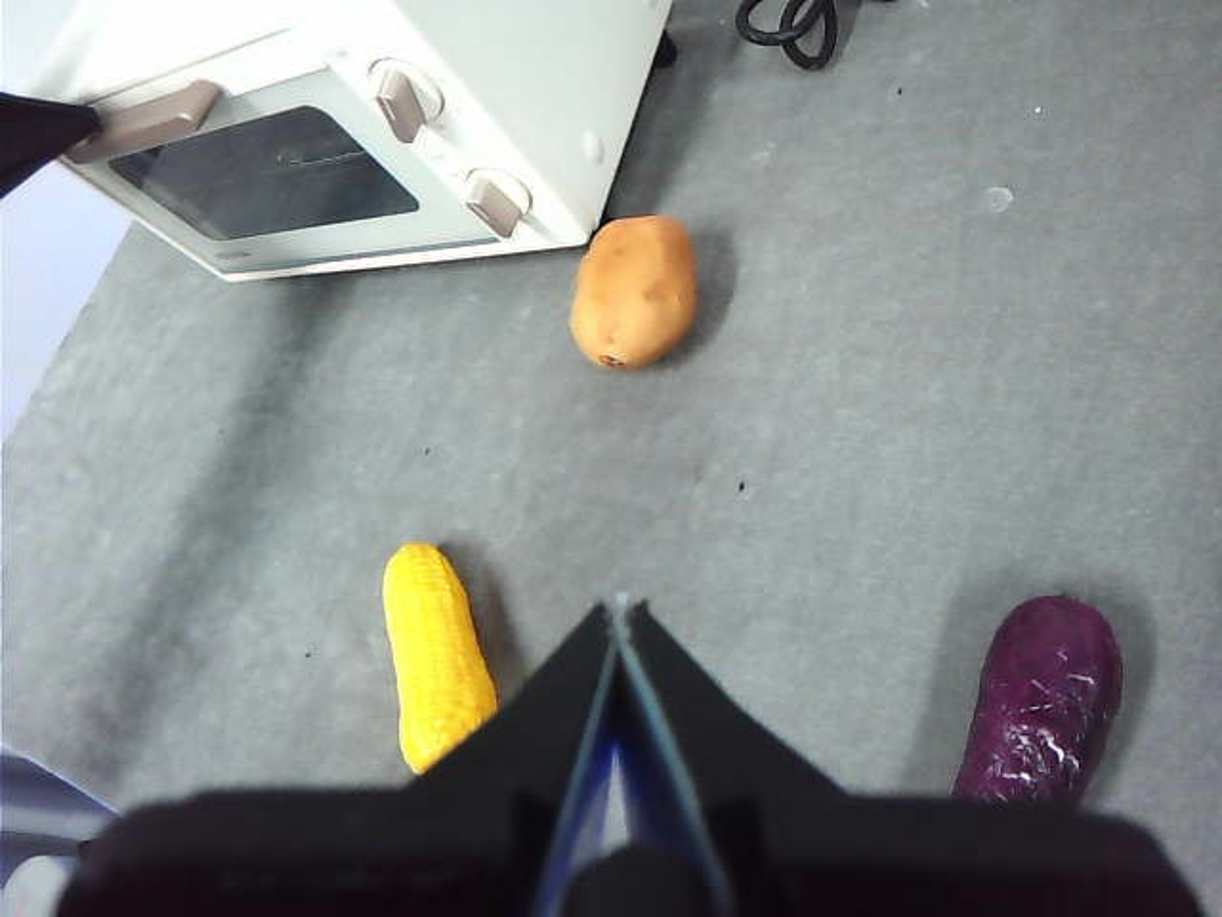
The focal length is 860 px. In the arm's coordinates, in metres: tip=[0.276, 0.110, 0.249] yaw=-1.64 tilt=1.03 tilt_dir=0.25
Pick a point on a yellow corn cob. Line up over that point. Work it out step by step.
Yellow corn cob: pixel (447, 696)
Going straight down, the gripper lands at: (918, 853)
Gap right in the picture ~ -0.191 m
Gap up in the picture ~ 0.071 m
Picture right, in the arm's axes = (cos(yaw), sin(yaw)) = (cos(-1.64), sin(-1.64)) = (-0.069, -0.998)
Picture up, in the arm's axes = (-sin(yaw), cos(yaw)) = (0.998, -0.069)
Move = gap right * picture right + gap up * picture up = -0.191 * (-0.069, -0.998) + 0.071 * (0.998, -0.069) = (0.084, 0.186) m
Target = tip + move = (0.276, 0.110) + (0.084, 0.186) = (0.360, 0.296) m
Distance to move = sqrt(0.084**2 + 0.186**2) = 0.204 m
Already lined up (within 0.02 m)? 0.204 >= 0.02, so no
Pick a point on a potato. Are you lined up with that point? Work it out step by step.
Potato: pixel (634, 300)
Going straight down, the gripper lands at: (918, 853)
Gap right in the picture ~ -0.082 m
Gap up in the picture ~ 0.247 m
Picture right, in the arm's axes = (cos(yaw), sin(yaw)) = (cos(-1.64), sin(-1.64)) = (-0.069, -0.998)
Picture up, in the arm's axes = (-sin(yaw), cos(yaw)) = (0.998, -0.069)
Move = gap right * picture right + gap up * picture up = -0.082 * (-0.069, -0.998) + 0.247 * (0.998, -0.069) = (0.252, 0.065) m
Target = tip + move = (0.276, 0.110) + (0.252, 0.065) = (0.528, 0.175) m
Distance to move = sqrt(0.252**2 + 0.065**2) = 0.260 m
Lined up (within 0.02 m)? 0.260 >= 0.02, so no
